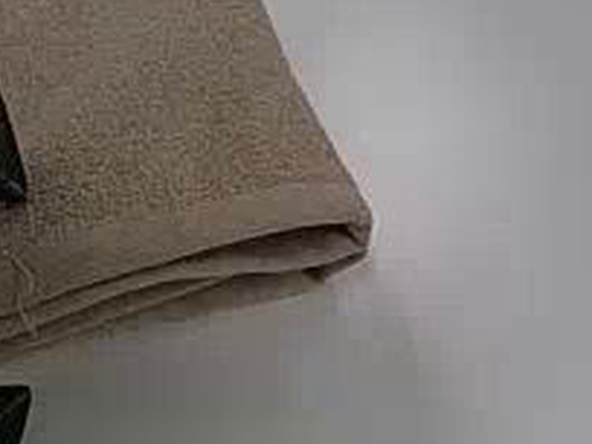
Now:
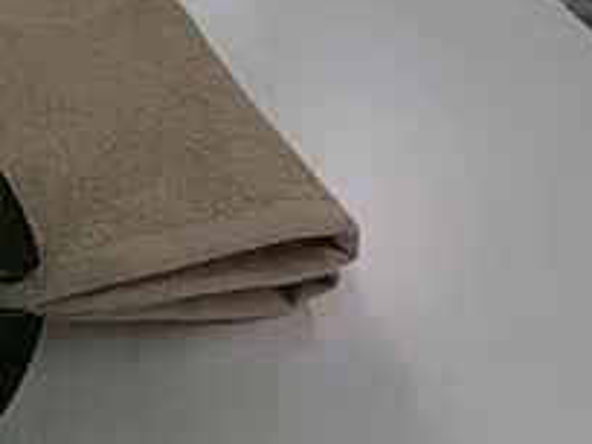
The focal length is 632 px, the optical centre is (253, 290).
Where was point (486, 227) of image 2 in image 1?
[572, 162]
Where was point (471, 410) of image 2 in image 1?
[568, 341]
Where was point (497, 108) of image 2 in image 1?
[577, 41]
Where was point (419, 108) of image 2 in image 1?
[497, 42]
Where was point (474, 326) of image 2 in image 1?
[566, 259]
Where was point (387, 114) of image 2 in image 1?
[465, 48]
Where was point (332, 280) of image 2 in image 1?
moved
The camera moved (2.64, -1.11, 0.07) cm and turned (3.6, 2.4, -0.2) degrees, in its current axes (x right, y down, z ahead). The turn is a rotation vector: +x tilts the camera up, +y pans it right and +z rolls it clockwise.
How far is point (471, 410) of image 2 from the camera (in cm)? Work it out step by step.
Same point in image 1: (568, 341)
Lens distortion: small
Without the rotation = (568, 341) rotated by (-3.6, -2.4, 0.2) degrees = (537, 381)
Parallax in x = 537 - 471 = 66 px
Pixels from centre = 537 - 253 = 284 px
Depth = (focal length × move right - pixels from centre × move ahead) / parallax = (632 × 2.64 - 284 × 0.07) / 66 = (1668.48 - 19.88) / 66 = 1648.6 / 66 = 25.0 cm
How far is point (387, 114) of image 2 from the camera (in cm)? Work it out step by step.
Same point in image 1: (465, 48)
Lens distortion: small
Without the rotation = (465, 48) rotated by (-3.6, -2.4, 0.2) degrees = (433, 96)
Parallax in x = 433 - 387 = 46 px
Pixels from centre = 433 - 253 = 180 px
Depth = (focal length × move right - pixels from centre × move ahead) / parallax = (632 × 2.64 - 180 × 0.07) / 46 = (1668.48 - 12.6) / 46 = 1655.88 / 46 = 36.0 cm
